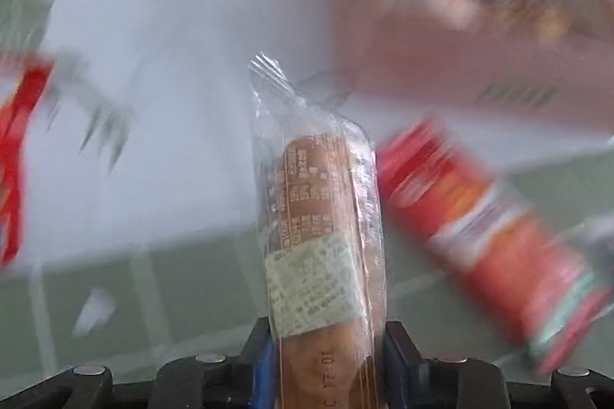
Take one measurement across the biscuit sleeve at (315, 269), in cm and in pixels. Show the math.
Actual size ≈ 3.2 cm
Edge pixels: (264, 274), (385, 264)
Size in the image = √((385 − 264)² + (274 − 264)²) = 121 px
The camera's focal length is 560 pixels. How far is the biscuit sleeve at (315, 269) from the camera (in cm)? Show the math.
Depth = focal length × actual size / size in the image = 560 × 3.2 / 121 = 14.8 cm
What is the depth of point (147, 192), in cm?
24.8
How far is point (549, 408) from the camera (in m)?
0.09
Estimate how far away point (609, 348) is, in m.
0.26
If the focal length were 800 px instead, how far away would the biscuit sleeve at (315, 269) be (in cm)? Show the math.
Depth = focal length × actual size / size in the image = 800 × 3.2 / 121 = 21.2 cm
